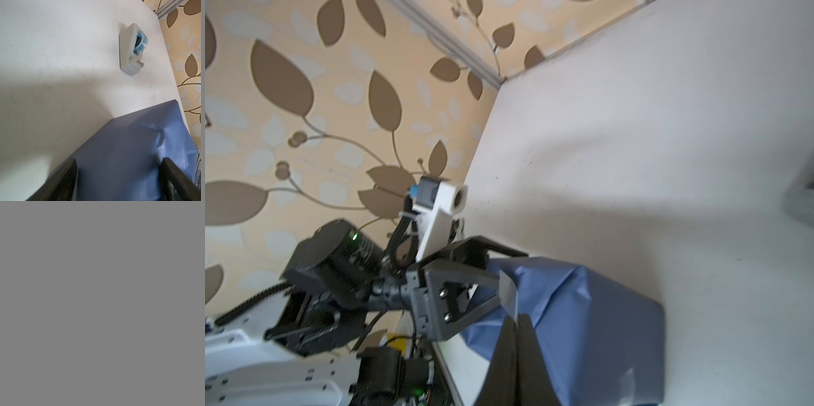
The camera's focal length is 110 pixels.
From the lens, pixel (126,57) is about 27cm away.
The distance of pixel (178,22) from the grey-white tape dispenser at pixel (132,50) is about 52cm.
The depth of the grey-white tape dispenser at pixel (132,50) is 27cm.
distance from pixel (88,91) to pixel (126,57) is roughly 13cm
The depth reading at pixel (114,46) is 28cm.
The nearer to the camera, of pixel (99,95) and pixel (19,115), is pixel (19,115).
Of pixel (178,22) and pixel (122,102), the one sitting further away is pixel (178,22).
